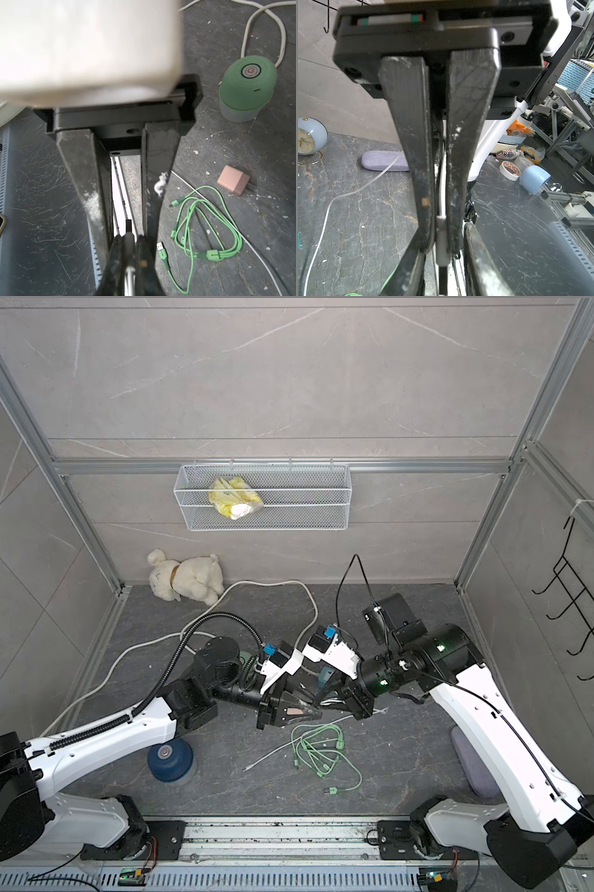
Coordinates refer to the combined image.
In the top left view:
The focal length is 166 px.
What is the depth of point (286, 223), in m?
0.298
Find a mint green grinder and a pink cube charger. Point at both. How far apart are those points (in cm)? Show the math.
Mint green grinder: pixel (248, 84), depth ≈ 28.5 cm
Pink cube charger: pixel (234, 182), depth ≈ 32.3 cm
Offset in the image plane ≈ 16.5 cm
Depth offset = 32.3 − 28.5 = 3.8 cm
Straight-line distance = √(offset in the image plane² + depth offset²) = √(16.5² + 3.8²) = 16.9 cm
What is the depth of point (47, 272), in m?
0.451
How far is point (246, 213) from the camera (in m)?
0.323
